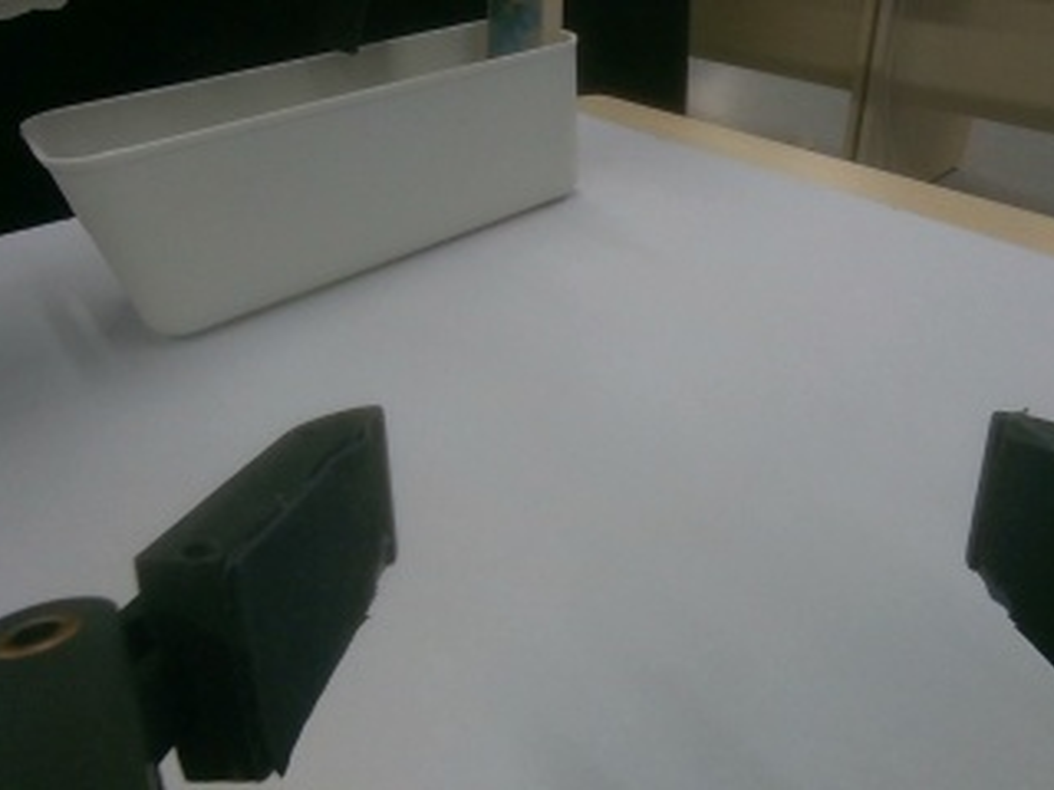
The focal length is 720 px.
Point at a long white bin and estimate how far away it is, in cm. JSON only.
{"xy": [331, 166], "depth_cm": 35.7}
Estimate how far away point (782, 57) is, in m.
1.819
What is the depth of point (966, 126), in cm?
207.9
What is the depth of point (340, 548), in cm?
8.1
